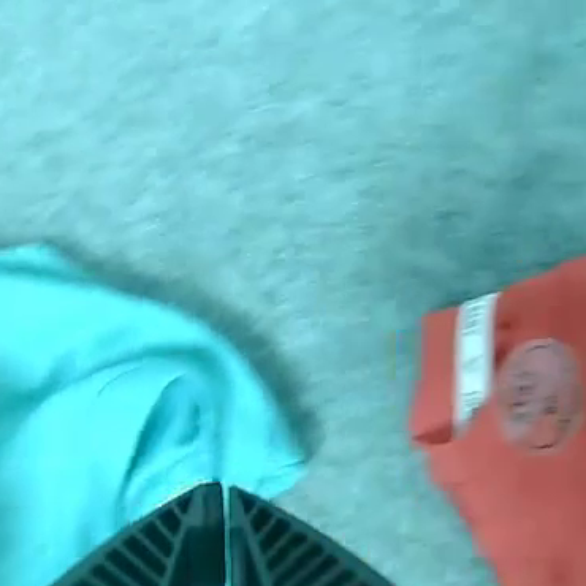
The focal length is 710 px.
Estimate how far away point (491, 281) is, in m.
0.26
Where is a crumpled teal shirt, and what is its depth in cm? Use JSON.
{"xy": [64, 429], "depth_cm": 23.9}
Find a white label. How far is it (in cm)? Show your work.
Location: (477, 361)
Edge pixels: (469, 421), (477, 297)
Apparent span = sqrt((477 - 469)^2 + (421 - 297)^2) = 124 px
Real span: about 4.3 cm
Depth = focal length * real span / apparent span = 710 * 4.3 / 124 = 24.6 cm
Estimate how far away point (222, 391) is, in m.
0.25
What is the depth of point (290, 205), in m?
0.28
